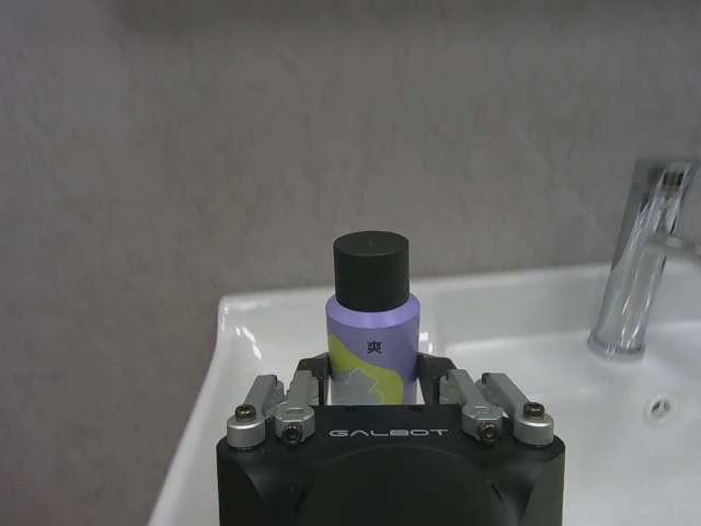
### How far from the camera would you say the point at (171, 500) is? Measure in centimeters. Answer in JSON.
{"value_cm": 23.2}

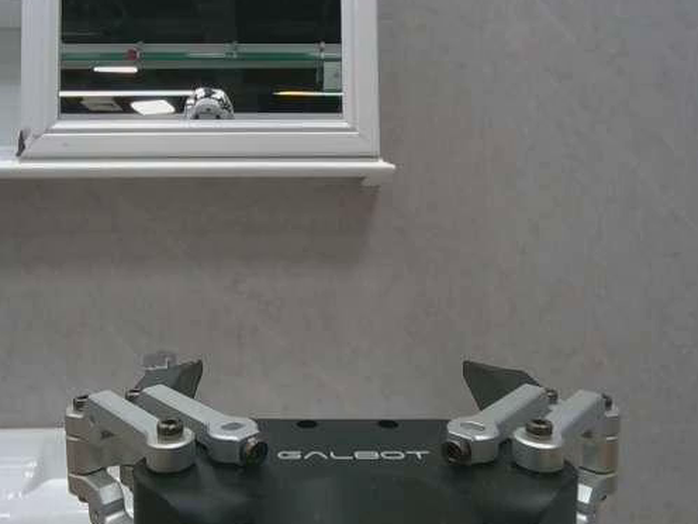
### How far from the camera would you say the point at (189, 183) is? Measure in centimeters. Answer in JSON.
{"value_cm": 81.7}

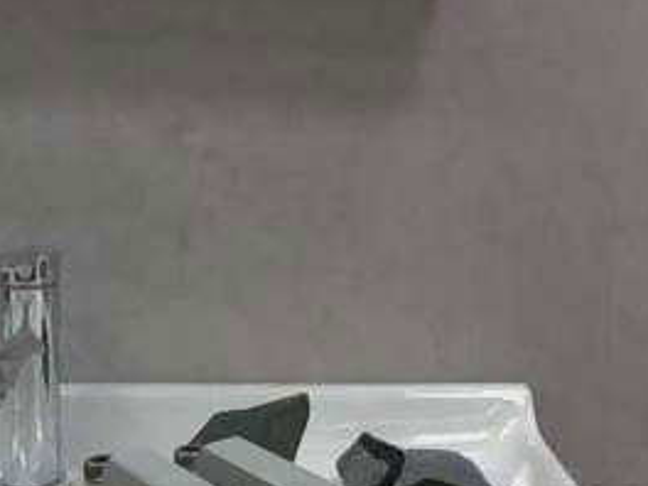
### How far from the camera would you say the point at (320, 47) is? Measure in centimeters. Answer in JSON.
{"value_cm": 83.0}

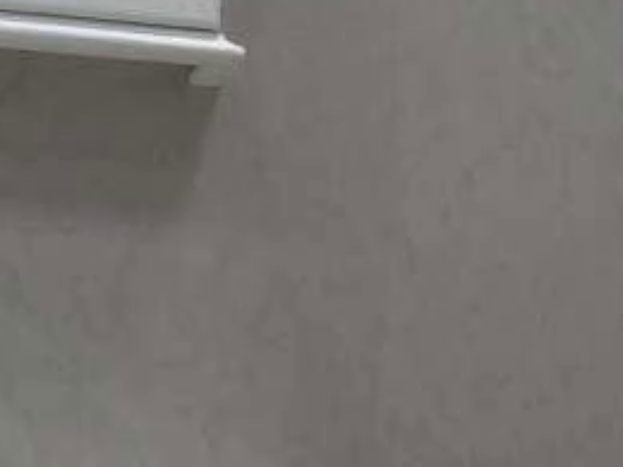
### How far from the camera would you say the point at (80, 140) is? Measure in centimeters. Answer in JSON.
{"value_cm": 83.1}

